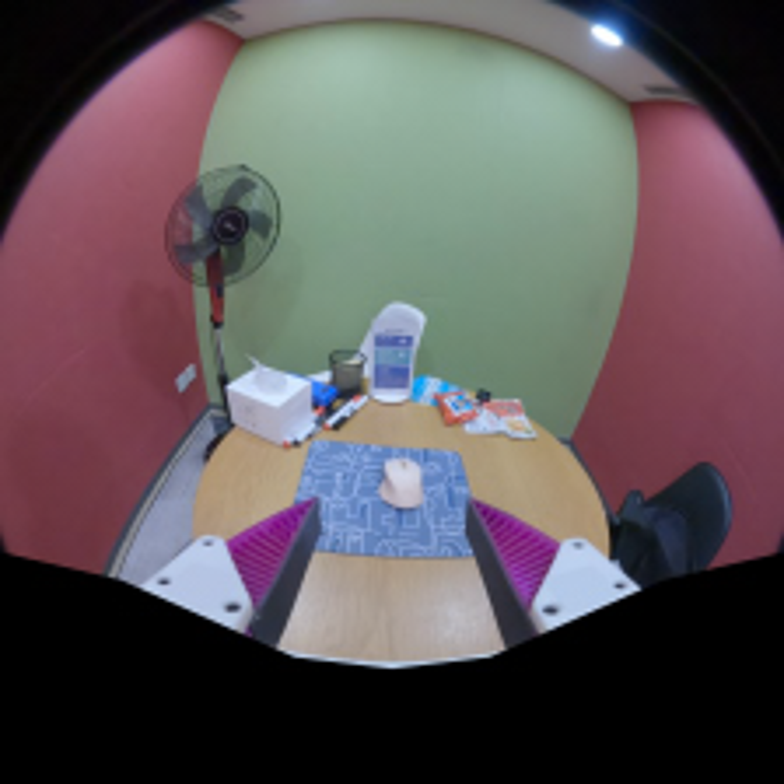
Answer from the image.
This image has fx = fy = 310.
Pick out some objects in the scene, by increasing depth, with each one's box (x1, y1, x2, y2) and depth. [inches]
- beige computer mouse: [378, 458, 424, 508]; 18.7 in
- blue patterned mat: [294, 441, 472, 556]; 20.6 in
- white tissue box: [228, 371, 315, 444]; 21.4 in
- white plastic container: [360, 301, 427, 402]; 27.7 in
- orange snack packet: [434, 392, 480, 424]; 28.6 in
- black pedestal fan: [164, 164, 280, 410]; 30.5 in

